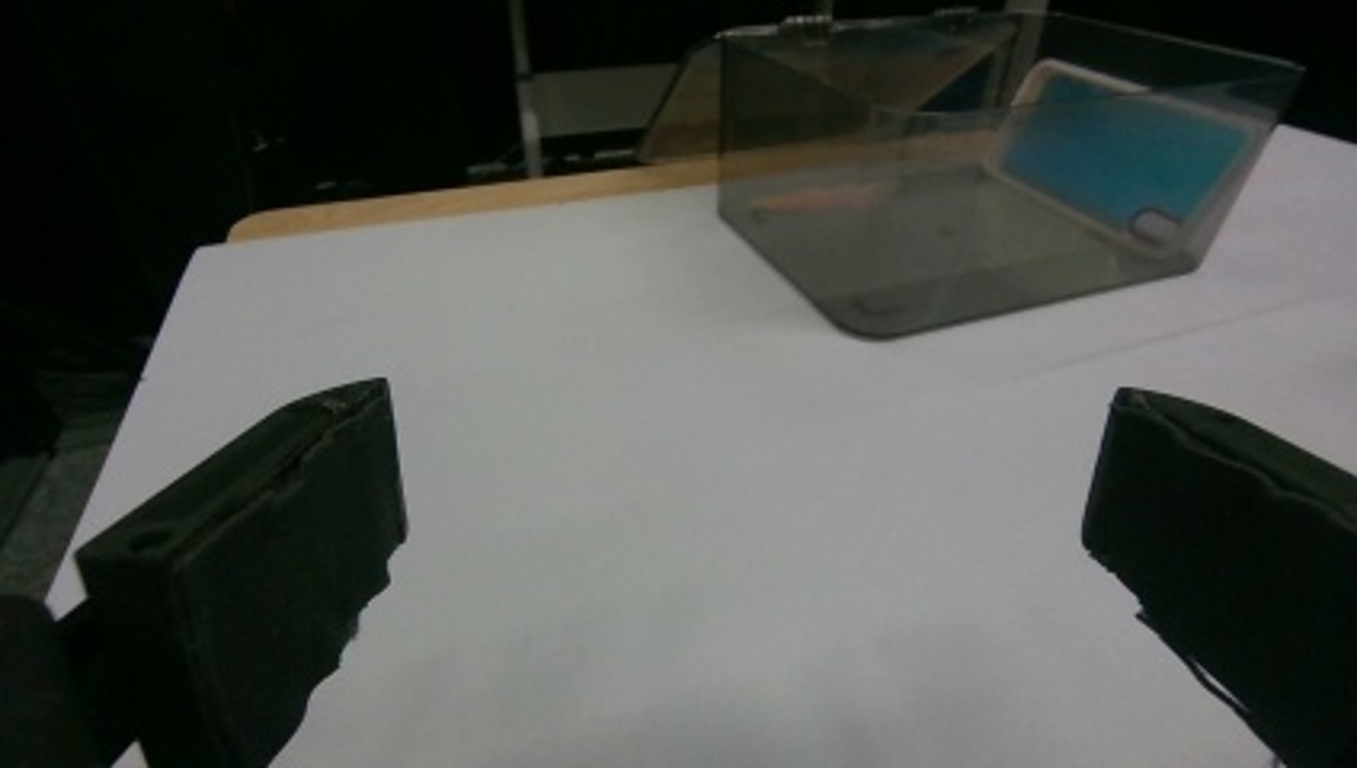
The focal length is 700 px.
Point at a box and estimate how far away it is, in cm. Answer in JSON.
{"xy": [987, 164], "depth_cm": 27.3}
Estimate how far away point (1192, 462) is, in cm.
7.4
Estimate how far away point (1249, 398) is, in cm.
28.0
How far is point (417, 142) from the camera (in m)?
1.601
